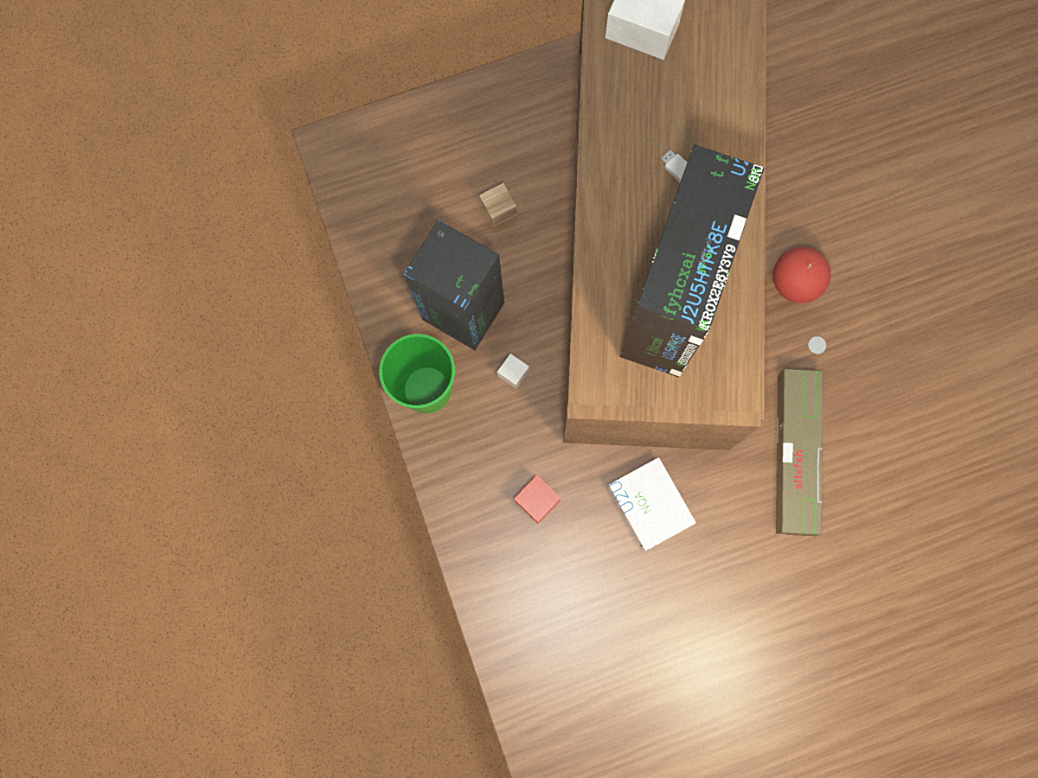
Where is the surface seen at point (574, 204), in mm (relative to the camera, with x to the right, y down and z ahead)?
(68, -225, 1352)

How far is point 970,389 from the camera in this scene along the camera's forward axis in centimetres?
131.7

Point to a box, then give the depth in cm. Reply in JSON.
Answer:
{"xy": [692, 260], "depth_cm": 94.7}

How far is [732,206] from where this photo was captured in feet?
3.13

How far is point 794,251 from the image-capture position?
4.259ft

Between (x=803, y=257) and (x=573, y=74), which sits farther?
(x=573, y=74)

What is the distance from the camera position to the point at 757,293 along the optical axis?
1.15 metres

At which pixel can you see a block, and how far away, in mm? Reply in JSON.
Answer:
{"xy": [513, 371], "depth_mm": 1302}

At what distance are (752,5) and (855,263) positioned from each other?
33.6 centimetres

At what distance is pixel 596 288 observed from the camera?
1.16 metres

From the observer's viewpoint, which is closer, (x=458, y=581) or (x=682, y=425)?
(x=682, y=425)

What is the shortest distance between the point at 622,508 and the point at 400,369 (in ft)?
0.99

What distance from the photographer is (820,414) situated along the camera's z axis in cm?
127.8

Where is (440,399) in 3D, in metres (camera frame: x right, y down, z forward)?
(-0.086, 0.012, 1.214)

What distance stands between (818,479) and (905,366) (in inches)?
7.32

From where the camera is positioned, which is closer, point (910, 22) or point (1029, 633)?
point (1029, 633)

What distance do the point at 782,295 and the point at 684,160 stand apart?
0.777ft

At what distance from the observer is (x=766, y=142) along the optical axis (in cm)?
137.8

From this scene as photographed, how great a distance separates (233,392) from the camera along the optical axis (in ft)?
7.24
